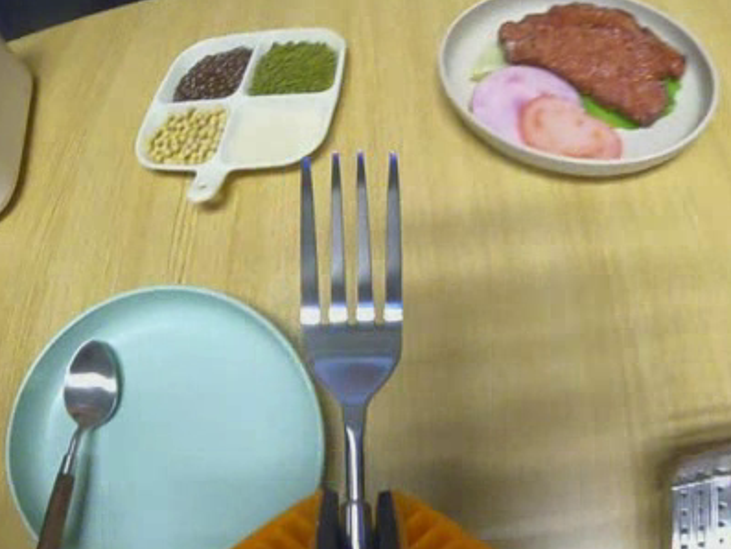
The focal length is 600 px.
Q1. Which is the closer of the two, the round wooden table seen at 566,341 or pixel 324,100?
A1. the round wooden table seen at 566,341

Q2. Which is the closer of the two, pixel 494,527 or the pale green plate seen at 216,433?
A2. pixel 494,527

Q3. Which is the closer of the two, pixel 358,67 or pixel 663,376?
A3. pixel 663,376

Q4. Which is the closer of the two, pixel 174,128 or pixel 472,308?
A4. pixel 472,308

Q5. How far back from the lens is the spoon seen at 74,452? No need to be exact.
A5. ~32 centimetres

